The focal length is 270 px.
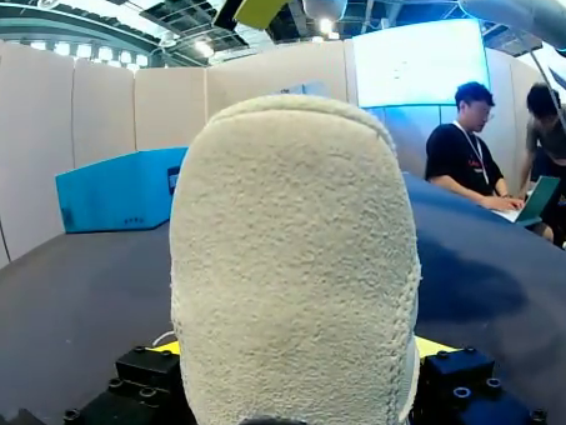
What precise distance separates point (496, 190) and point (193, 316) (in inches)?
62.70

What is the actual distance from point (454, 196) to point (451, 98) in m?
1.327

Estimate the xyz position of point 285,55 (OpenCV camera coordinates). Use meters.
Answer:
(-0.007, -1.511, 2.225)

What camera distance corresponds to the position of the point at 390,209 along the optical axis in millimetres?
50

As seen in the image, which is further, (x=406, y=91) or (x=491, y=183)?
(x=406, y=91)

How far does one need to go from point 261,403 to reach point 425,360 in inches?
2.09

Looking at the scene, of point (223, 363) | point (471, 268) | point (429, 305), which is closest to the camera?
point (223, 363)

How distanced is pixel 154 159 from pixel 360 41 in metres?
2.031

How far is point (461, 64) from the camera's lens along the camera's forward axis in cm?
125.0

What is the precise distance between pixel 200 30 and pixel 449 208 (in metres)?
5.871

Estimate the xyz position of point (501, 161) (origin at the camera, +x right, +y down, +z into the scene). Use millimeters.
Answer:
(1888, -499, 1701)

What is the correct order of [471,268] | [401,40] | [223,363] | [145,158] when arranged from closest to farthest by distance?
1. [223,363]
2. [471,268]
3. [145,158]
4. [401,40]

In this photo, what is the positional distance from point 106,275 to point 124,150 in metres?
2.366

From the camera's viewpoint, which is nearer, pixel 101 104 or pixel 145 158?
pixel 145 158

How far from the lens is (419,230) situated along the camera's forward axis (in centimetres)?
32.9

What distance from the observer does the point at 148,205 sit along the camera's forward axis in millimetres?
431

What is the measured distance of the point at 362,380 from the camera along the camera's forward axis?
0.044 m

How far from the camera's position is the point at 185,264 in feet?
0.173

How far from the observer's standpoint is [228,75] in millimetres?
2525

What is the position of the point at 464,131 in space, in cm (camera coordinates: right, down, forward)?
(88.6, -42.7, 105.0)

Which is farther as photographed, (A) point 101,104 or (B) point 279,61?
(B) point 279,61

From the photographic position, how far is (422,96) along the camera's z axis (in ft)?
5.032

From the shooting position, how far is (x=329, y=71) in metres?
2.108
